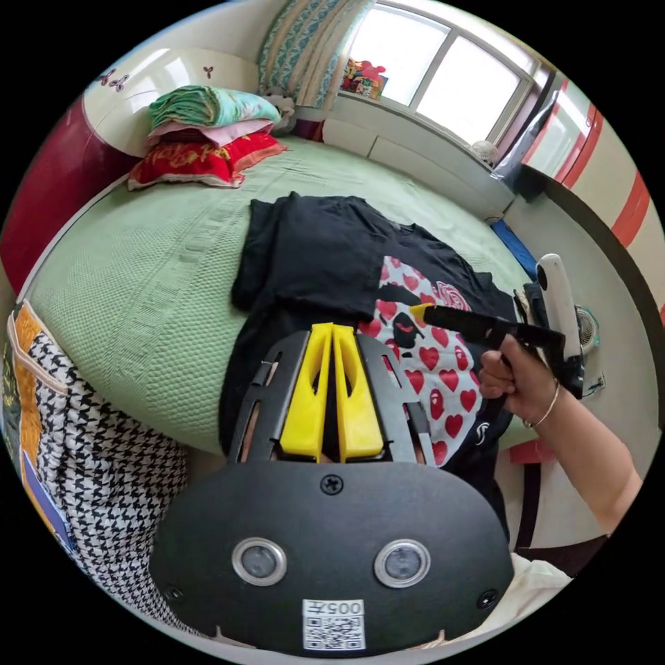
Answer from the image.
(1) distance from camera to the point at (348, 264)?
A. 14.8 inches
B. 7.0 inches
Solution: A
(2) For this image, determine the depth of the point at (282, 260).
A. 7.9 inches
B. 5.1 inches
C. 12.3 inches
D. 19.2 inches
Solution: C
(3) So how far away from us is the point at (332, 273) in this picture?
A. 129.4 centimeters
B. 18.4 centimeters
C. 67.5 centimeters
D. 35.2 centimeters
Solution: D
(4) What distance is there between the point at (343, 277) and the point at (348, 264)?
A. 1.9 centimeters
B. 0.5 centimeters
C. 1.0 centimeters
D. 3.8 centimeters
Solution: D
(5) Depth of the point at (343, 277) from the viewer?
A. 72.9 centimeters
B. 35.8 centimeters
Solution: B
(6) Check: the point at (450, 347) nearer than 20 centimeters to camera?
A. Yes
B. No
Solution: B
